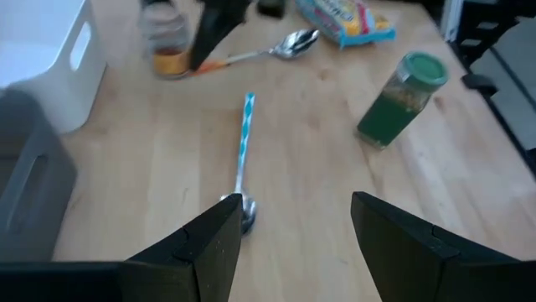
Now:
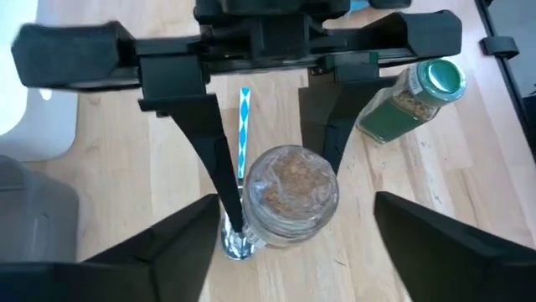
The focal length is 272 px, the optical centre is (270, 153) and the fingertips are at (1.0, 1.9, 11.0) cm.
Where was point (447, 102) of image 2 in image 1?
[434, 89]
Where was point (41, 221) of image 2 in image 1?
[38, 163]
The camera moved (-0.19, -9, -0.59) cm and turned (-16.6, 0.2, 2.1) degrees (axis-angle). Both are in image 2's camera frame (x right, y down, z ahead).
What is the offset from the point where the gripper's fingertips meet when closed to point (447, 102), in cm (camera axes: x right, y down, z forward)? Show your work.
In image 1: (434, 89)
Lens distortion: small
Without the rotation = (434, 89) rotated by (16.6, -0.2, -2.1) degrees = (449, -10)
Shift in y = -10 - 102 = -112 px
Pixels from centre = -10 - 153 = -163 px
Depth = (focal length × move down - pixels from centre × move ahead) / shift = (272 × (-9) - (-163) × (-0.59)) / (-112) = (-2448 - 96.17) / (-112) = -2544.17 / (-112) = 22.7 cm
Right of the camera ≈ 15.0 cm
Down from the camera ≈ -4.3 cm
From the fingertips = (right, down, depth) - fingertips = (15.0, -4.3, 22.7) - (1.0, 1.9, 11.0) = (14.0, -6.2, 11.7) cm
Between the fingers? no
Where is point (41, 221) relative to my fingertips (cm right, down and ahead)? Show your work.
In image 1: (38, 163)
Lens distortion: small
Without the rotation = (38, 163) rotated by (16.6, -0.2, -2.1) degrees = (29, 92)
Shift in y = 92 - 221 = -129 px
Pixels from centre = 92 - 153 = -61 px
Depth = (focal length × move down - pixels from centre × move ahead) / shift = (272 × (-9) - (-61) × (-0.59)) / (-129) = (-2448 - 35.99) / (-129) = -2483.99 / (-129) = 19.3 cm
Right of the camera ≈ -16.5 cm
Down from the camera ≈ 4.9 cm
From the fingertips = (right, down, depth) - fingertips = (-16.5, 4.9, 19.3) - (1.0, 1.9, 11.0) = (-17.5, 3.0, 8.3) cm
Between the fingers? no
